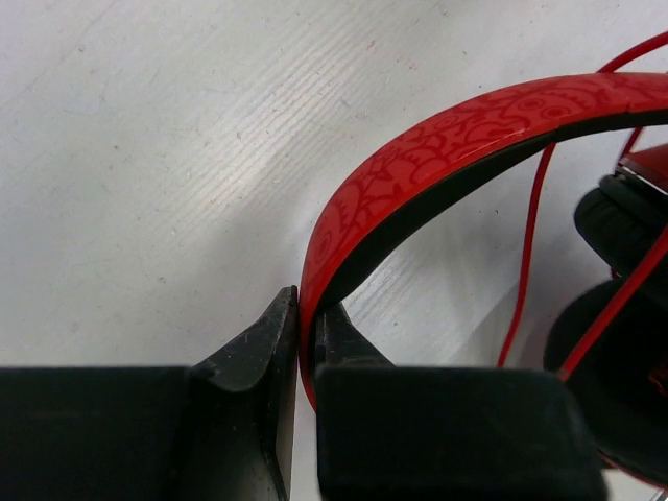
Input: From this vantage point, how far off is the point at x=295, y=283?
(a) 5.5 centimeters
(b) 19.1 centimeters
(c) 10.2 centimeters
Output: (b)
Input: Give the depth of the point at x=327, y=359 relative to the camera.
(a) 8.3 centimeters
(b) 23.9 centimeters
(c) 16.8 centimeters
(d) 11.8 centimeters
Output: (a)
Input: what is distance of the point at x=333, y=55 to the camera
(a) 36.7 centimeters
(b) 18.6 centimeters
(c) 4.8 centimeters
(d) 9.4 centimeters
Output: (b)
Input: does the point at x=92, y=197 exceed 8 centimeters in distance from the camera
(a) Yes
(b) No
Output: (a)
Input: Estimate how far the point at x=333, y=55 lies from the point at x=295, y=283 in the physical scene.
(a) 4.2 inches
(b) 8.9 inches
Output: (a)
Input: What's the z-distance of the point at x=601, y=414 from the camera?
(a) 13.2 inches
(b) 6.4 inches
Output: (b)
